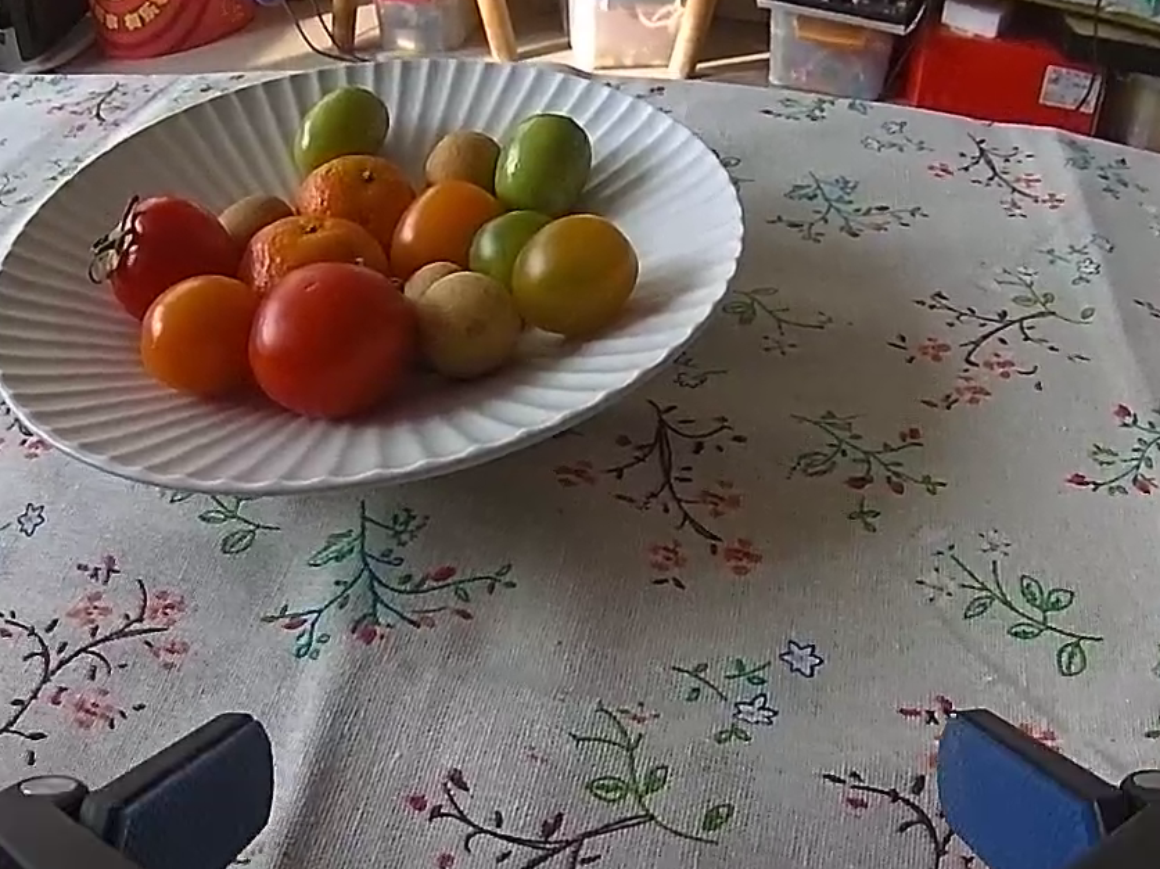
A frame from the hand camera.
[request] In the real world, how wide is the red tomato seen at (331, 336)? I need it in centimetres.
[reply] To grasp the red tomato seen at (331, 336), the gripper must open about 3.8 cm.
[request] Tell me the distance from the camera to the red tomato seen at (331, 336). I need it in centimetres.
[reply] The red tomato seen at (331, 336) is at a depth of 22.5 cm.
